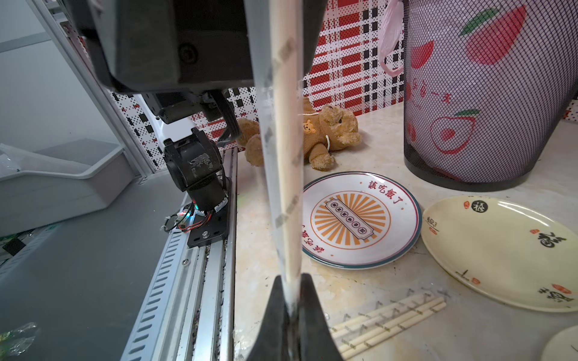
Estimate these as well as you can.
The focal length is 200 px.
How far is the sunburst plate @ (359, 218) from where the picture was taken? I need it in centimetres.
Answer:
32.4 cm
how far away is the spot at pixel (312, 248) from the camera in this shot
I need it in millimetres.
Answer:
285 mm
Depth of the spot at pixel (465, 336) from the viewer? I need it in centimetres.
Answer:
18.9 cm
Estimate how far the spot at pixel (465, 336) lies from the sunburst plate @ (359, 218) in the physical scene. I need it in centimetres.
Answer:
16.5 cm
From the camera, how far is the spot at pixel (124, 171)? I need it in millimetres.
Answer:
614 mm
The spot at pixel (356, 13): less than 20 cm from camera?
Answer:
No
